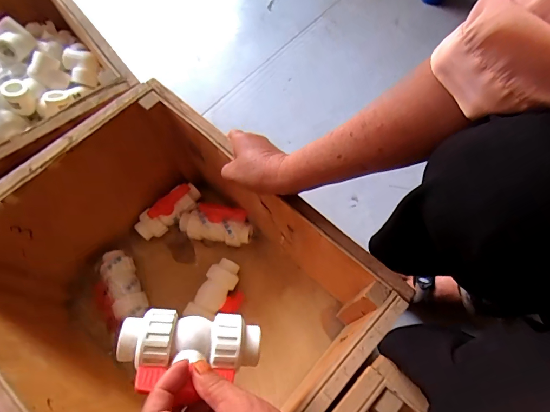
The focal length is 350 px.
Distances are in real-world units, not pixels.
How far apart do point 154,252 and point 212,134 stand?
0.303m

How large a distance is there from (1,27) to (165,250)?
0.490 metres

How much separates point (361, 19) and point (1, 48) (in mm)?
771

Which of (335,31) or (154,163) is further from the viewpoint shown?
(335,31)

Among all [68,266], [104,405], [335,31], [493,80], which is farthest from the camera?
[335,31]

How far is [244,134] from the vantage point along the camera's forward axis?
0.417 meters

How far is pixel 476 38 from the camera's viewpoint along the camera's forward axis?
0.733 feet

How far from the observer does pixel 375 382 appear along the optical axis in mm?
326

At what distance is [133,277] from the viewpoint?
23.87 inches

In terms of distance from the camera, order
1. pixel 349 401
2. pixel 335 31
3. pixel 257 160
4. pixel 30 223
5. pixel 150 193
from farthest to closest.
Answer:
pixel 335 31
pixel 150 193
pixel 30 223
pixel 257 160
pixel 349 401

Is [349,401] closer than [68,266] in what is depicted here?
Yes

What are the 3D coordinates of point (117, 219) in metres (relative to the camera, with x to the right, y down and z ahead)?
(-0.275, 0.023, 0.647)

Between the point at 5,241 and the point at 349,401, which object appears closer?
the point at 349,401

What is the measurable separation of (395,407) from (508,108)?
271 millimetres

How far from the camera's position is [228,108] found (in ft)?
2.643

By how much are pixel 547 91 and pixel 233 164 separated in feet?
0.971

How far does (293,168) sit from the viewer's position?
0.358 m

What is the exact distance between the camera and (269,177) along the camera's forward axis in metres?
0.379

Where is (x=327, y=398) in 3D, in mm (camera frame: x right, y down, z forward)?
(50, 182, 331)

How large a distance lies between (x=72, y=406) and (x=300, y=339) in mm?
321

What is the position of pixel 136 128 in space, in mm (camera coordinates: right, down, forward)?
(-198, -112, 525)

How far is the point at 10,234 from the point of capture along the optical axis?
476mm

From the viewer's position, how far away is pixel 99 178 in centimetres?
54.6
